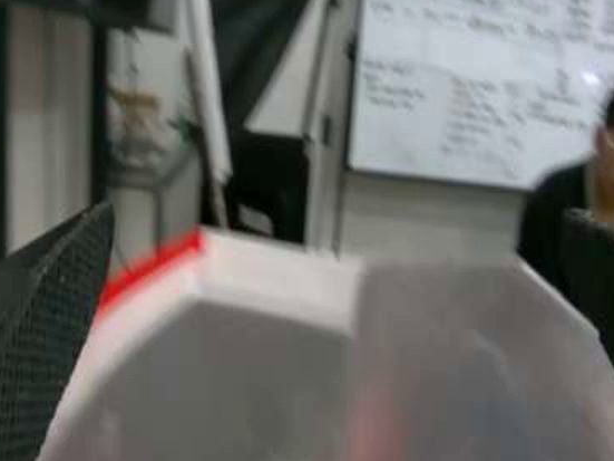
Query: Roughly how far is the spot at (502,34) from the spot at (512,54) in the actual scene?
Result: 8.0 cm
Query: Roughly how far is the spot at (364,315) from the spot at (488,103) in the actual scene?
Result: 226.7 cm
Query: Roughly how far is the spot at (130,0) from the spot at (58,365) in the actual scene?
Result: 104.3 cm
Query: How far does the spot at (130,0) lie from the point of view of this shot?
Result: 102.7 cm
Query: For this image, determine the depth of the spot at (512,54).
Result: 233.8 cm
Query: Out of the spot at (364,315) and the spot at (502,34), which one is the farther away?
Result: the spot at (502,34)
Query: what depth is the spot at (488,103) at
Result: 239.2 cm
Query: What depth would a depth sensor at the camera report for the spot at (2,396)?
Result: 7.6 cm
